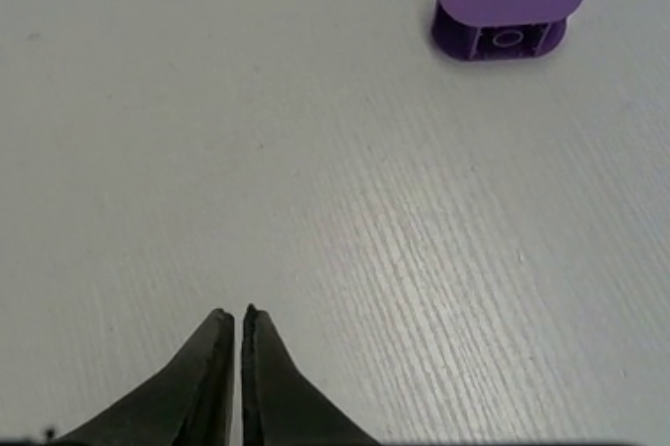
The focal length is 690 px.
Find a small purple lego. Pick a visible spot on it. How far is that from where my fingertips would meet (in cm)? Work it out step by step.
Where the fingertips would meet: at (239, 327), depth ≈ 14.9 cm
Small purple lego: at (505, 0), depth ≈ 30.1 cm
Forward = object depth - fingertip depth = 30.1 - 14.9 = 15.2 cm
Right of the fingertips ≈ 11.0 cm
Down from the fingertips ≈ -12.6 cm
Straight-line distance = sqrt(forward^2 + right^2 + down^2) = sqrt(15.2^2 + 11.0^2 + (-12.6)^2) = 22.6 cm
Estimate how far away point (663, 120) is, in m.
0.311
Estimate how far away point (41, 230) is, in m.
0.336
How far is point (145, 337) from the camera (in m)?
0.317
